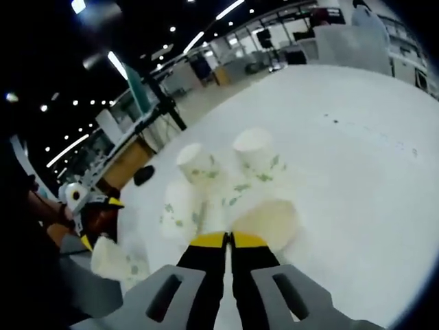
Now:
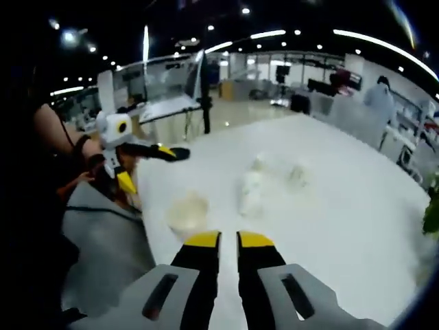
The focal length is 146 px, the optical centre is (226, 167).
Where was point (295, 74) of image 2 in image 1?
[279, 34]
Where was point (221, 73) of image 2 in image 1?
[210, 63]
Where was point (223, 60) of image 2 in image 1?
[207, 51]
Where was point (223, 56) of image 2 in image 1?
[204, 47]
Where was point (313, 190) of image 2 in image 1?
[299, 175]
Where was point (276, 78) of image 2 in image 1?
[262, 45]
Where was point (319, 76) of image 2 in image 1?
[303, 27]
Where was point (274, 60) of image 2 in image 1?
[254, 30]
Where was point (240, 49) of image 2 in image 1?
[216, 34]
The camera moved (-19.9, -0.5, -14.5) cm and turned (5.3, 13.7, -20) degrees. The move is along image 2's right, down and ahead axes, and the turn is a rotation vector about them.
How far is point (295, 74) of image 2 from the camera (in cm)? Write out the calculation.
Match in image 1: (279, 34)
Lens distortion: too large to triangulate
Depth by eye ≈ 395.3 cm
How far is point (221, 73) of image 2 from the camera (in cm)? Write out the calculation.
Match in image 1: (210, 63)
Lens distortion: too large to triangulate
Depth by eye ≈ 486.7 cm
